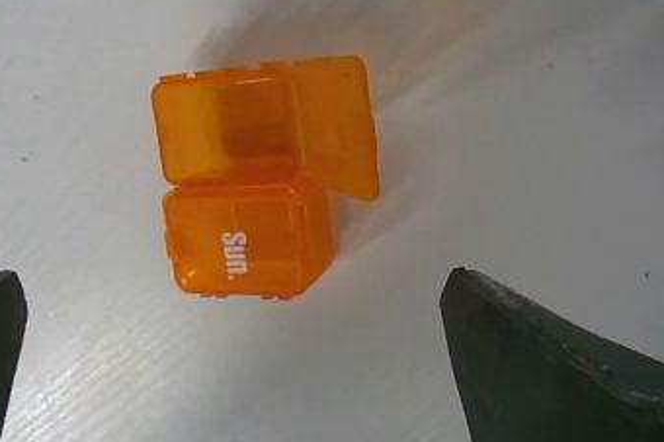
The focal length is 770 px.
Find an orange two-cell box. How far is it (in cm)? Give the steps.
Location: (256, 141)
Endpoints: (259, 68), (282, 297)
Size in pixels = sqrt((282 - 259)**2 + (297 - 68)**2) = 230 px
Actual size ~ 5.7 cm
Distance from the camera = focal length * actual size / size in pixels = 770 * 5.7 / 230 = 19.1 cm
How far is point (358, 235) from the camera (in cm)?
20.1
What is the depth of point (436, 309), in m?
0.20
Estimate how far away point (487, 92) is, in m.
0.18
